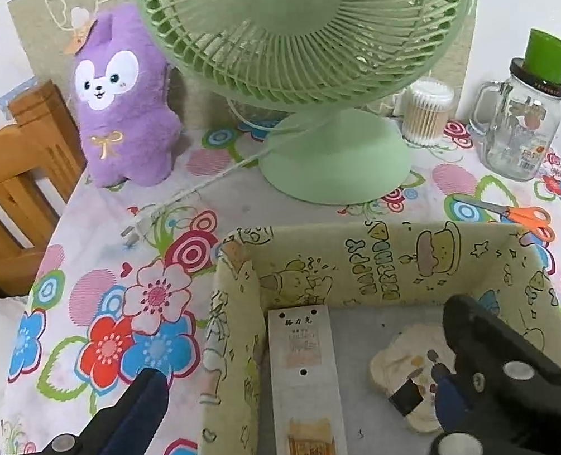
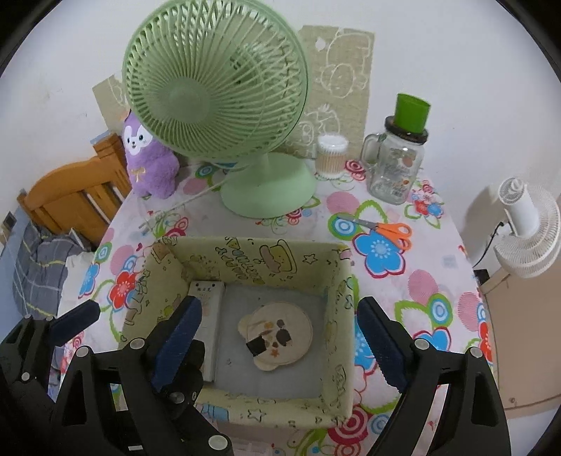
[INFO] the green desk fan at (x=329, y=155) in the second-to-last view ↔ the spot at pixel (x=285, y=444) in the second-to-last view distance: 0.283 m
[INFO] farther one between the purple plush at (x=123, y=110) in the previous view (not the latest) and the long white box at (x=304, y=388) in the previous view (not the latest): The purple plush
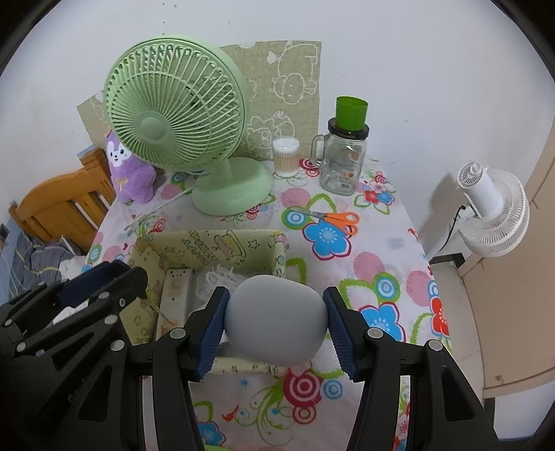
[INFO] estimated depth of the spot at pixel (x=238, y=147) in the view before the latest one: 0.216 m
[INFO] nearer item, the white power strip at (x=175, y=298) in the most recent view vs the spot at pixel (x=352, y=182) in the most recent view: The white power strip at (x=175, y=298) in the most recent view
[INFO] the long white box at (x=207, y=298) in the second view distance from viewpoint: 0.240 m
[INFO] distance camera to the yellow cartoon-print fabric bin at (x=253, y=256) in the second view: 0.209 m
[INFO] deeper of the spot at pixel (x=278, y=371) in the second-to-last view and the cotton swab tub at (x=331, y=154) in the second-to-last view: The cotton swab tub at (x=331, y=154) in the second-to-last view
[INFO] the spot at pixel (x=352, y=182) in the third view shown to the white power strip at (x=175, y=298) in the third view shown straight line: 0.355 m
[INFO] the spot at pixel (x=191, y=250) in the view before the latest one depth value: 0.210 m
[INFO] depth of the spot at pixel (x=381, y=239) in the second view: 0.304 m
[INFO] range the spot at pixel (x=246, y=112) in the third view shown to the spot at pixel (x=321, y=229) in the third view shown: 0.225 m
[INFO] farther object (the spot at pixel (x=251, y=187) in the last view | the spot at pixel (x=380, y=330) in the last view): The spot at pixel (x=251, y=187) in the last view
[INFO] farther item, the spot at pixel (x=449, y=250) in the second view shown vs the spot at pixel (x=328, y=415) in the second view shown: The spot at pixel (x=449, y=250) in the second view shown
